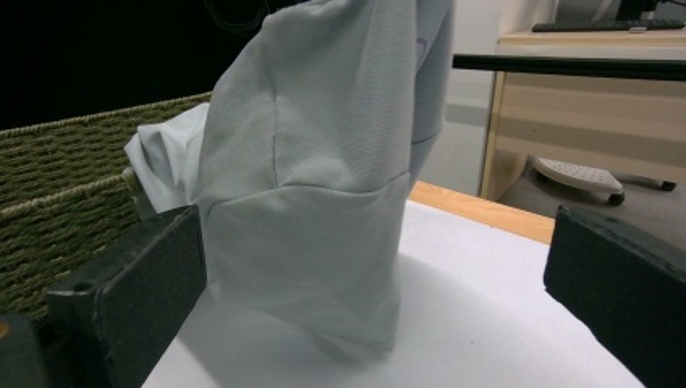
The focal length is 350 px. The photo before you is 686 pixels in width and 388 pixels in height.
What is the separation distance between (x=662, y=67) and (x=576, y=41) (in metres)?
0.393

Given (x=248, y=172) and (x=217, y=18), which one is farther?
(x=217, y=18)

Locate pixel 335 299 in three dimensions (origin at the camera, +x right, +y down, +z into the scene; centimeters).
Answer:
(-0.4, 5.6, 18.6)

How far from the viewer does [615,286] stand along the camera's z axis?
7.2cm

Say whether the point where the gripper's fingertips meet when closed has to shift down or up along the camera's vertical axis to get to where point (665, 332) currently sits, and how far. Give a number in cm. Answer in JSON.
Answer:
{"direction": "down", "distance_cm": 1.8}

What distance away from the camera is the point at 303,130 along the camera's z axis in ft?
0.509

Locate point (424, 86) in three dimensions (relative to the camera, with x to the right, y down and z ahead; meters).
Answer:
(0.053, -0.069, 0.225)

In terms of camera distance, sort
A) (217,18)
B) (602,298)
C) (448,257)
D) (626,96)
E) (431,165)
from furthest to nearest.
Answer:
(431,165) → (217,18) → (626,96) → (448,257) → (602,298)

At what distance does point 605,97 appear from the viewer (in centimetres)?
111.6

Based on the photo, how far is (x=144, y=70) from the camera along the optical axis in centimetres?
111.9

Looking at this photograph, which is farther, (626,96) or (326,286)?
(626,96)

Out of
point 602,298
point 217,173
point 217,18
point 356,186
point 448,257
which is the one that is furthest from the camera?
point 217,18

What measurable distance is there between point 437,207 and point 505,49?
3.317ft

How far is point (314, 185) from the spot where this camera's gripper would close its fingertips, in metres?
0.040

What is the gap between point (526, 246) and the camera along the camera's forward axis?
35.7 centimetres

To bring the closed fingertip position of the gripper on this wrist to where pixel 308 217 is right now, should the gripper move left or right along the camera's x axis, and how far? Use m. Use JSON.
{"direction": "left", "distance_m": 0.023}

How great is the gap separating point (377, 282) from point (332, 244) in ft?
0.137

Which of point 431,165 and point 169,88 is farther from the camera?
point 431,165

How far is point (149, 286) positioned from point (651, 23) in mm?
1632

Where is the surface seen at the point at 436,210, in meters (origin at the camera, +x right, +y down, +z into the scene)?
(0.114, 0.021, 0.428)

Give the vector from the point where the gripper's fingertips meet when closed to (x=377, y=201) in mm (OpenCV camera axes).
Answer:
(6, -3, 37)

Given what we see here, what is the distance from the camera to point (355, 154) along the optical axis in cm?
14.6

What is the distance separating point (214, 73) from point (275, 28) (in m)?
1.301

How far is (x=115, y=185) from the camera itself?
26.4 cm

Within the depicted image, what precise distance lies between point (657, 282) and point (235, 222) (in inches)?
5.70

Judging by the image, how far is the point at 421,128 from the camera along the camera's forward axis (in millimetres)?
249

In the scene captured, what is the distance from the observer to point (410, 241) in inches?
14.71
